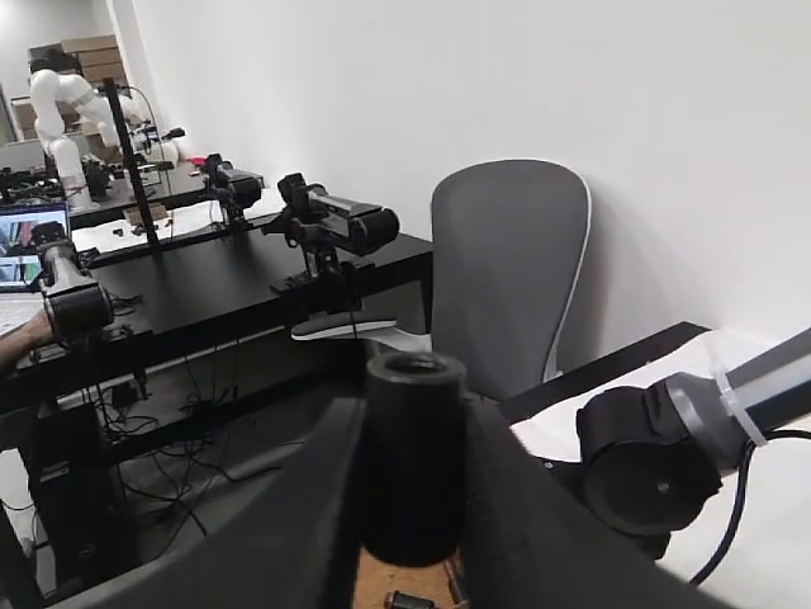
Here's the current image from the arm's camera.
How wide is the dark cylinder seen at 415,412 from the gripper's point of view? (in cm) Roughly 1.6 centimeters.
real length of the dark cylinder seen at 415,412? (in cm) Roughly 3.5 centimeters.
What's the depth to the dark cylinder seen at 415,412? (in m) Roughly 0.101 meters.
